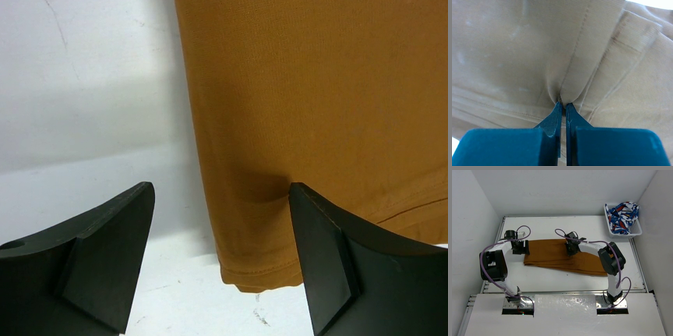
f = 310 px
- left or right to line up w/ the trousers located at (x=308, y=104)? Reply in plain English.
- That's right.
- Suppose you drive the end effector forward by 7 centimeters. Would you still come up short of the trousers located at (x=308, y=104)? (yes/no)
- no
